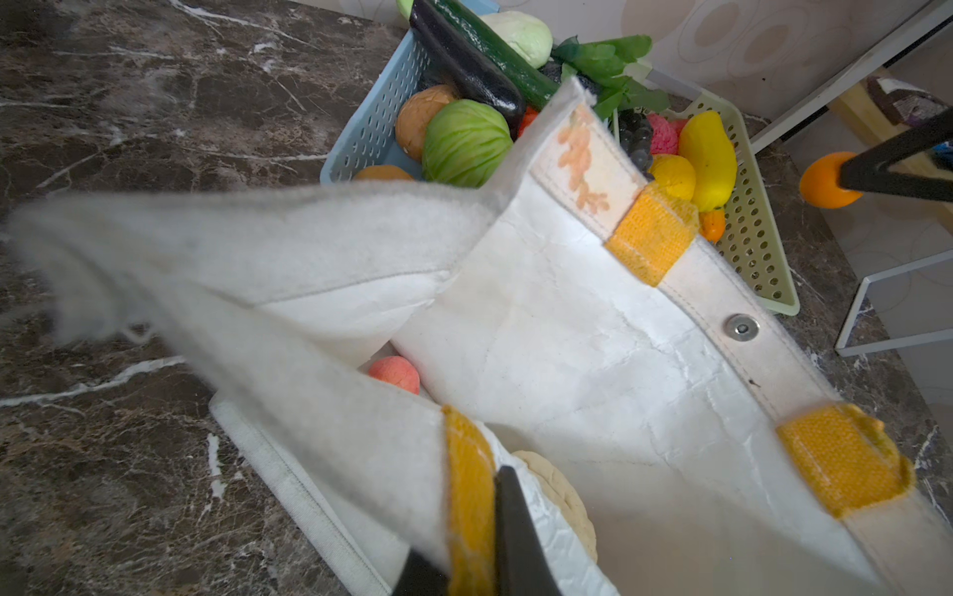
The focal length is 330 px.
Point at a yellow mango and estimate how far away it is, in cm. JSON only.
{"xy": [706, 147], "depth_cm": 39.2}
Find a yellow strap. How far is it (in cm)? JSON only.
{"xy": [468, 448], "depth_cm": 8.0}
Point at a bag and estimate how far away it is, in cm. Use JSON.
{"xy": [590, 344], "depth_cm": 21.7}
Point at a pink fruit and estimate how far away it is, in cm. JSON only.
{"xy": [392, 369], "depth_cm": 24.5}
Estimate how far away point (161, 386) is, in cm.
23.2
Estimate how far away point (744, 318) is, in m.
0.174
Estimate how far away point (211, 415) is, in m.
0.234
